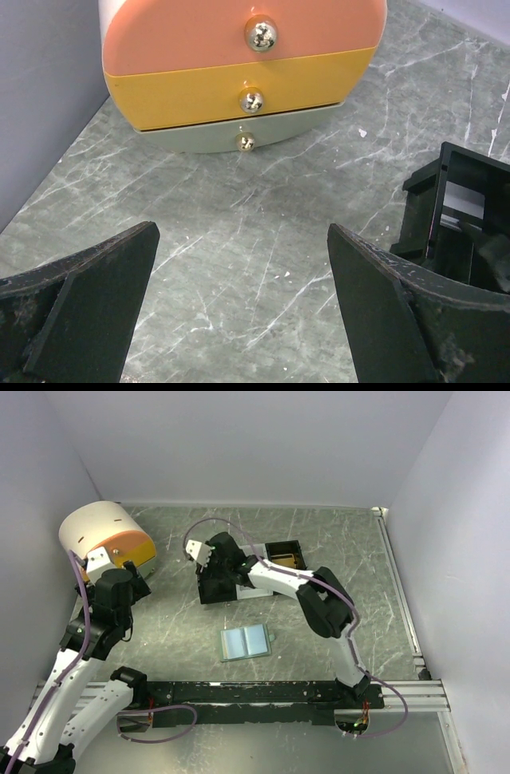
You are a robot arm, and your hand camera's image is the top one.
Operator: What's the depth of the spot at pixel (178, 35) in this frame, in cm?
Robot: Approximately 20.4cm.
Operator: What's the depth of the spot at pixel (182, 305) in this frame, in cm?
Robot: Approximately 35.1cm.
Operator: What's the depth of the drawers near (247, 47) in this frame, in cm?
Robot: Approximately 22.7cm.
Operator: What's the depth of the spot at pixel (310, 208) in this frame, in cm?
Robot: Approximately 39.8cm.
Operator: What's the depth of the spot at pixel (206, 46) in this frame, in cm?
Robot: Approximately 21.7cm.
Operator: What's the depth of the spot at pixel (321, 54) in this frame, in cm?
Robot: Approximately 25.1cm.
